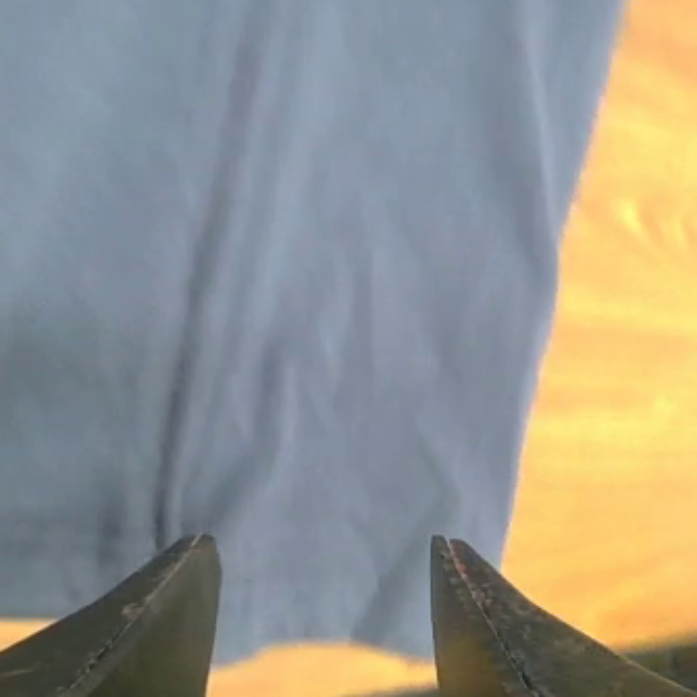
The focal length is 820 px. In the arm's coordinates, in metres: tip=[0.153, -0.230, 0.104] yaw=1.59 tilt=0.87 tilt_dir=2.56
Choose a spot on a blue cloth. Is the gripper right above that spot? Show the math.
Blue cloth: at (88, 259)
Spot straight below the gripper: (143, 466)
Offset right in the picture ≈ -0.012 m
Offset up in the picture ≈ 0.056 m
Picture right, in the arm's axes = (cos(yaw), sin(yaw)) = (cos(1.59), sin(1.59)) = (-0.019, 1.000)
Picture up, in the arm's axes = (-sin(yaw), cos(yaw)) = (-1.000, -0.019)
Move = offset right * picture right + offset up * picture up = -0.012 * (-0.019, 1.000) + 0.056 * (-1.000, -0.019) = (-0.056, -0.013) m
Goal = tip + move = (0.153, -0.230) + (-0.056, -0.013) = (0.097, -0.243) m
Length of the move = sqrt((-0.056)^2 + (-0.013)^2) = 0.057 m
Lined up (within 0.02 m)? 0.057 >= 0.02, so no
